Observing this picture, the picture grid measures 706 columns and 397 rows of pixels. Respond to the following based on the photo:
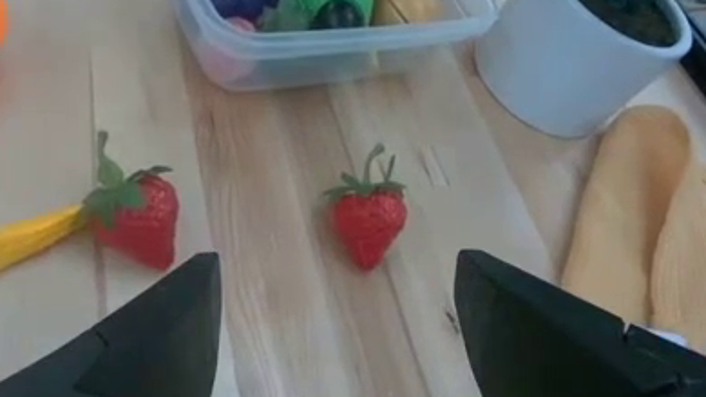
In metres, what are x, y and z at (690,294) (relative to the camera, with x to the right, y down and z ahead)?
(0.169, 0.048, 0.320)

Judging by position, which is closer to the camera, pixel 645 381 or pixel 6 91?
pixel 645 381

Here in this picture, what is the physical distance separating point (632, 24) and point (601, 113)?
0.052 meters

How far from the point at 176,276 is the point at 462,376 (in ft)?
0.631

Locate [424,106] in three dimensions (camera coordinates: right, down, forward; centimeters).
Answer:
(4.0, -5.3, 34.2)

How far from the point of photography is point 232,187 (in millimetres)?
260

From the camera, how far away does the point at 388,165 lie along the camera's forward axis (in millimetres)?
306

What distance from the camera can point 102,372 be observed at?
0.201 feet

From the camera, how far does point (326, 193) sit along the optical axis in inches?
10.97

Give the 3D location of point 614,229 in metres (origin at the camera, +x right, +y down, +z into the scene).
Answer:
(0.138, 0.016, 0.333)

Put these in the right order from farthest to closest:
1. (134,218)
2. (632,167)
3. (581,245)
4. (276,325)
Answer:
(632,167) > (581,245) > (276,325) > (134,218)

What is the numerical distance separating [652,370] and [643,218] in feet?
1.013

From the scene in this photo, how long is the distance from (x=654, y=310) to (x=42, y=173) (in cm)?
29.5

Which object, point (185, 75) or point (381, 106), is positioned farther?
point (381, 106)

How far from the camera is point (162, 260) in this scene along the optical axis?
0.221 metres

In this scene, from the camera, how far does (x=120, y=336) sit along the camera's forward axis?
0.070 metres

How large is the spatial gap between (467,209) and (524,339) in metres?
0.230

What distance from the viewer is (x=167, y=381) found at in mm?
71

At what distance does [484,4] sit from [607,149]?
117 millimetres

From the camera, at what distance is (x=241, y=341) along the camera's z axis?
22.5cm

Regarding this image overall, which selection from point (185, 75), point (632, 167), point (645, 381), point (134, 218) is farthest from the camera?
point (632, 167)

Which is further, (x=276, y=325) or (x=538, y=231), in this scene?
(x=538, y=231)

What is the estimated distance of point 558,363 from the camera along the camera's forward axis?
0.255 ft
